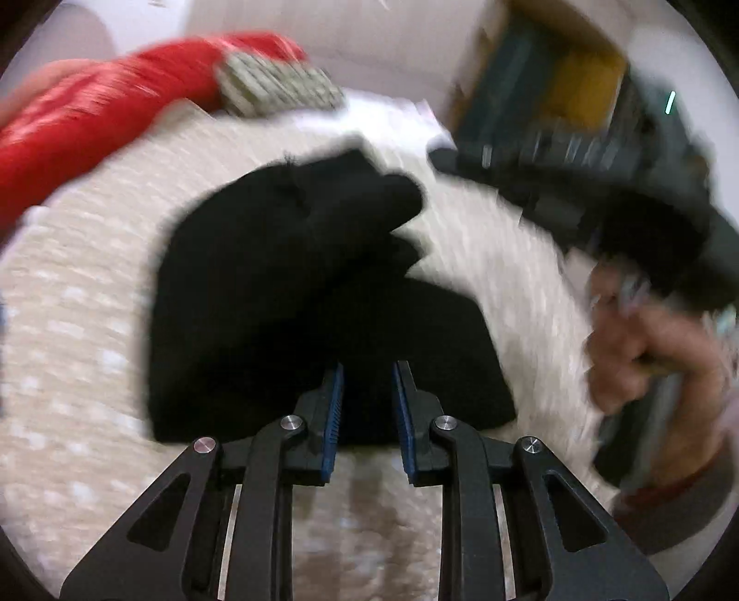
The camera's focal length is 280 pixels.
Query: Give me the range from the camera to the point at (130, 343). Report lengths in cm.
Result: 15.2
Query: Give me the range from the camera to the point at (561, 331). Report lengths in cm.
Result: 30.2
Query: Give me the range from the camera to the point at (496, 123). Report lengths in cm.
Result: 246.2
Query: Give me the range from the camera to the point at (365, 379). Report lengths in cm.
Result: 17.5
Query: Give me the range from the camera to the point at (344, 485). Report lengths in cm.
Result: 14.2
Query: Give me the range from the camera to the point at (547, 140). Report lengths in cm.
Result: 7.2
